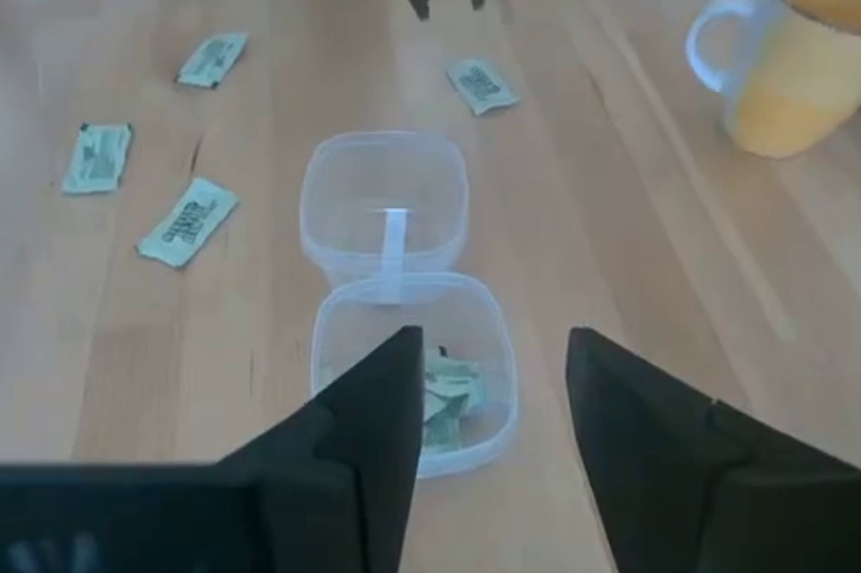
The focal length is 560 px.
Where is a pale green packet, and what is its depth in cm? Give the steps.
Location: (176, 238)
Endpoints: (158, 259), (220, 186)
Span in pixels = sqrt((220 - 158)**2 + (259 - 186)**2) = 96 px
Actual span ~ 6.2 cm
Depth = focal length * actual span / span in pixels = 560 * 6.2 / 96 = 36.2 cm
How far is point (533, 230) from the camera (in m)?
0.349
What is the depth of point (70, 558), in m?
0.033
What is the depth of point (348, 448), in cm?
6.1
